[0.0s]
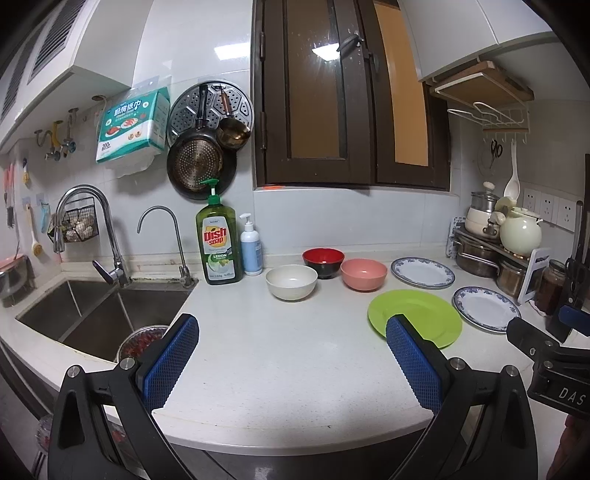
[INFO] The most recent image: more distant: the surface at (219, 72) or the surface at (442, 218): the surface at (442, 218)
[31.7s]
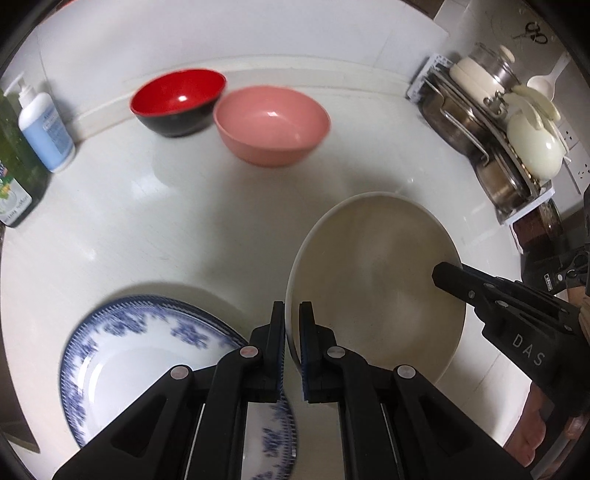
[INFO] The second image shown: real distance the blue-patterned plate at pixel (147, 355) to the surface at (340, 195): 0.25 m
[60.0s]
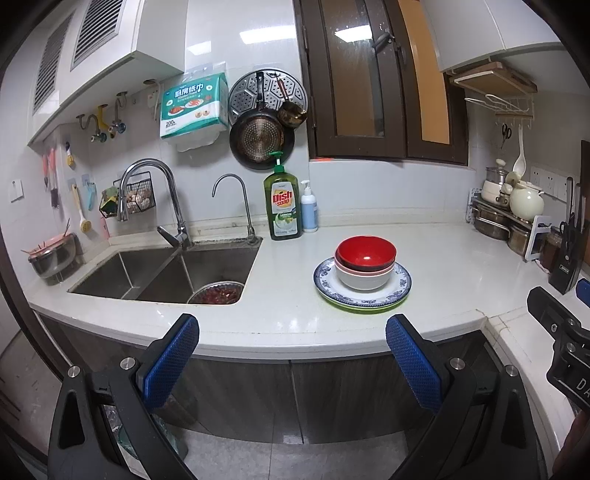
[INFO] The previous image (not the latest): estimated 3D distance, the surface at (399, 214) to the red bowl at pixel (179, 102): 0.30 m
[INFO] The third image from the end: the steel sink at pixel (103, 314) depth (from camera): 0.52 m
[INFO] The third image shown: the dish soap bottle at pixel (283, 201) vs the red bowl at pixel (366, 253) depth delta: 0.22 m
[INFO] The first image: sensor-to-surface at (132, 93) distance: 0.49 m
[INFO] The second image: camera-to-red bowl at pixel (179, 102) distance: 0.23 m
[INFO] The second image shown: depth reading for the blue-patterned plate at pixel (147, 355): 0.14 m
